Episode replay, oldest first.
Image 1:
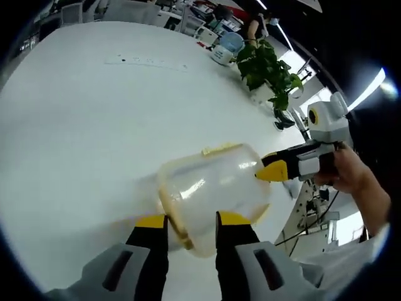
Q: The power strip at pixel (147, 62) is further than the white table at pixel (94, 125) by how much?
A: 0.135 m.
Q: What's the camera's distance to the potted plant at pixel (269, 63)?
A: 0.399 m.
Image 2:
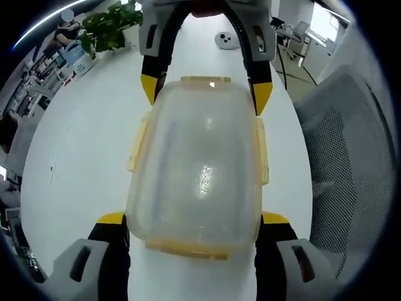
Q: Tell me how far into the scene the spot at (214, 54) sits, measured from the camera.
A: 0.301 m.
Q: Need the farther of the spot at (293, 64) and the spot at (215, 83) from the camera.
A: The spot at (293, 64).
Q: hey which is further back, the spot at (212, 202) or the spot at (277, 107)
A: The spot at (277, 107).
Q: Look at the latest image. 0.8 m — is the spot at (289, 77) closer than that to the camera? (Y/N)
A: N.
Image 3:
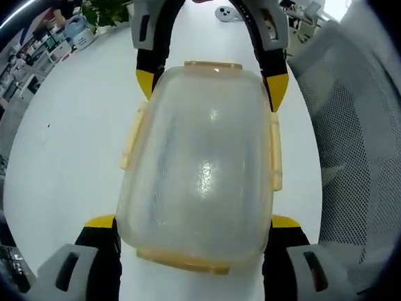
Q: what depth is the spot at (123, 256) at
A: 0.128 m.
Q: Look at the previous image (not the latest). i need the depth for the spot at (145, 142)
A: 0.110 m.
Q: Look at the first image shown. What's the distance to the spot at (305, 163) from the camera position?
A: 0.134 m.
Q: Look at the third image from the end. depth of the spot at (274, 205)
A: 0.314 m.
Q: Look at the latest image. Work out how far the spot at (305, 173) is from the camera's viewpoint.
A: 0.156 m.
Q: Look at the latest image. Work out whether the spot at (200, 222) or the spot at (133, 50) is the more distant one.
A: The spot at (133, 50).
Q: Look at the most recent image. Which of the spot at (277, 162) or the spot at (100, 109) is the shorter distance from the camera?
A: The spot at (277, 162).
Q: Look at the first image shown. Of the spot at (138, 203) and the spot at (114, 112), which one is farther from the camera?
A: The spot at (114, 112).
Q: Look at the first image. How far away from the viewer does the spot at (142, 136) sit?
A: 0.200 m.
